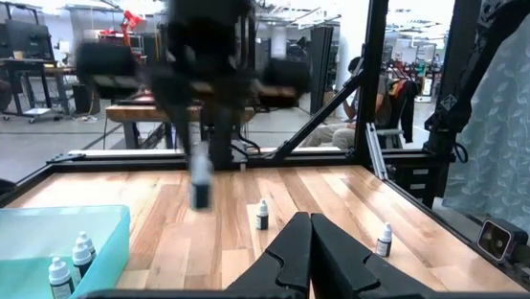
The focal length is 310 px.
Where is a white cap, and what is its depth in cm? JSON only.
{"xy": [58, 269], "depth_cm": 32.2}
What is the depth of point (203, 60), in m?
0.25
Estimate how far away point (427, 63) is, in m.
3.93
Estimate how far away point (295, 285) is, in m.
0.06
